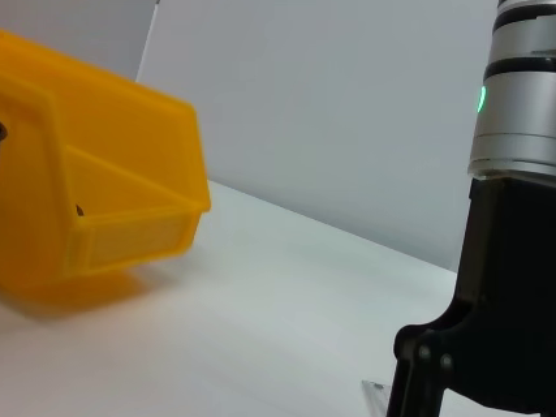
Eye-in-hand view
[request] From where this photo was taken, how far away is pixel (392, 218) (inches)?
[reply] 33.6 inches or so.
[request] Find the distance between pixel (505, 297) and the camera. (Unit: inches)
[reply] Looks like 12.3 inches.
[request] Is it pixel (25, 91) or pixel (439, 51) that's closer to the camera?
[reply] Looks like pixel (25, 91).
[request] How far back from the lens is pixel (551, 374) (inches)?
[reply] Approximately 12.3 inches.
